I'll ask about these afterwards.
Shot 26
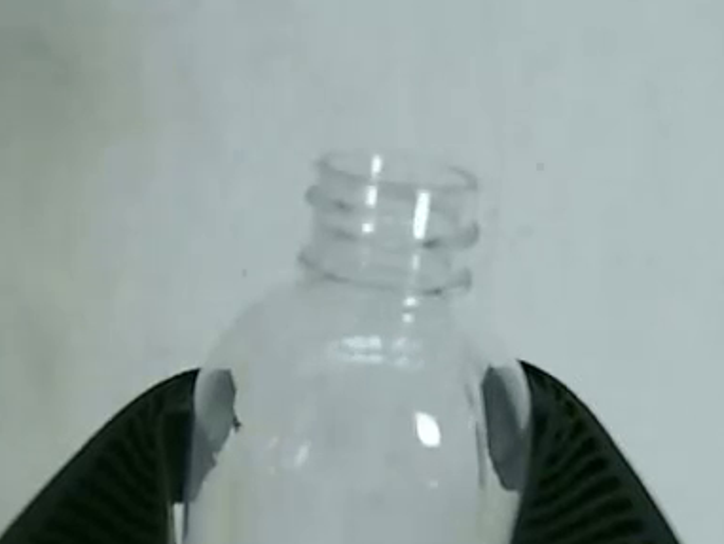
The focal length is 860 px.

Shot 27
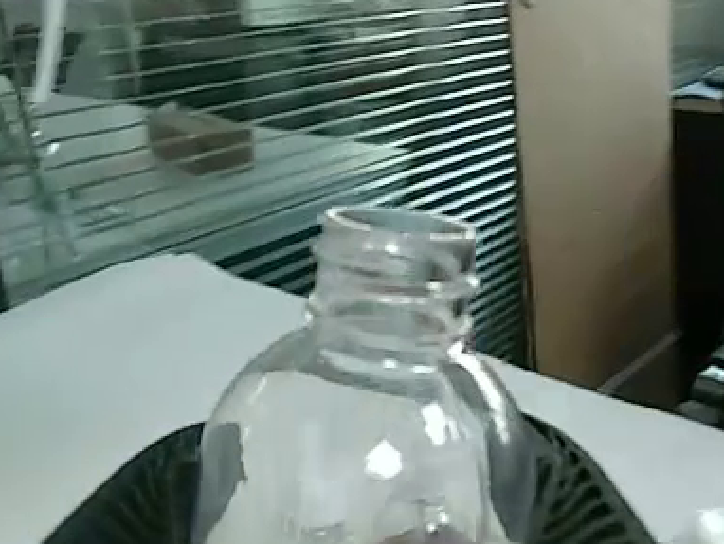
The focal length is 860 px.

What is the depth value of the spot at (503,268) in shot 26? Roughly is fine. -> Its depth is about 246 mm.
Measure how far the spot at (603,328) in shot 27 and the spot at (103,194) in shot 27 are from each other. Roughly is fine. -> My estimate is 818 mm.
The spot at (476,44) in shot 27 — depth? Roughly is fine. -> 1153 mm from the camera.
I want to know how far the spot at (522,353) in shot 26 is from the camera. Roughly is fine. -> Somewhere near 253 mm.
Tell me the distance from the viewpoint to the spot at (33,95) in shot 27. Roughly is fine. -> The camera is 729 mm from the spot at (33,95) in shot 27.
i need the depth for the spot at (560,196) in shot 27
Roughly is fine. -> Maybe 1170 mm.
